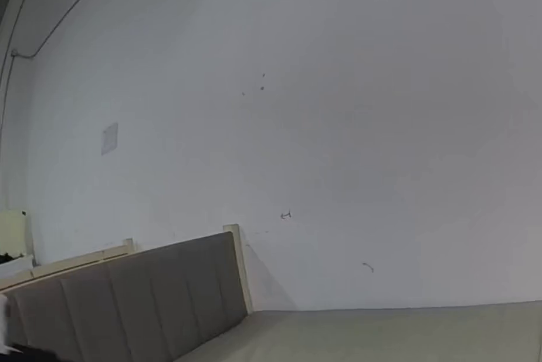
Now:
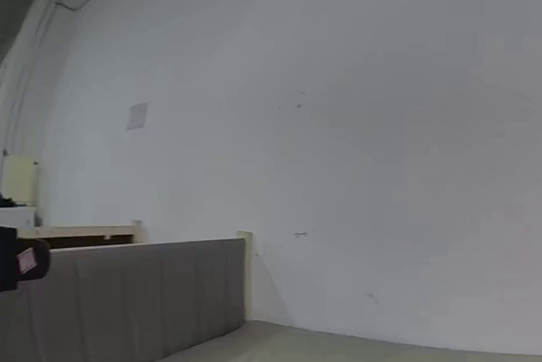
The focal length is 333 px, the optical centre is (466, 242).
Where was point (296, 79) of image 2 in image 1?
[257, 62]
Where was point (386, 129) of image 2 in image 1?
[354, 92]
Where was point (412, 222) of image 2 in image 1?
[395, 181]
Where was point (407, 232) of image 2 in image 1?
[392, 192]
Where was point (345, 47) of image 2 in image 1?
[300, 21]
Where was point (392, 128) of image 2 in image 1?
[360, 90]
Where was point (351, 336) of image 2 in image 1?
[353, 310]
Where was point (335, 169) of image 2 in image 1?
[309, 143]
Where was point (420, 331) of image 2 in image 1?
[422, 293]
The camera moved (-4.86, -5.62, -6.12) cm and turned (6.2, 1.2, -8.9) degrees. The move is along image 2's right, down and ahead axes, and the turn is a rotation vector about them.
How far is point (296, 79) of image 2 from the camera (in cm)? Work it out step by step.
Same point in image 1: (257, 62)
Lens distortion: too large to triangulate
Depth ≈ 122.8 cm
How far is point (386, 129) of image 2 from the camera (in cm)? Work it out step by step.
Same point in image 1: (354, 92)
Lens distortion: too large to triangulate
Depth ≈ 122.9 cm
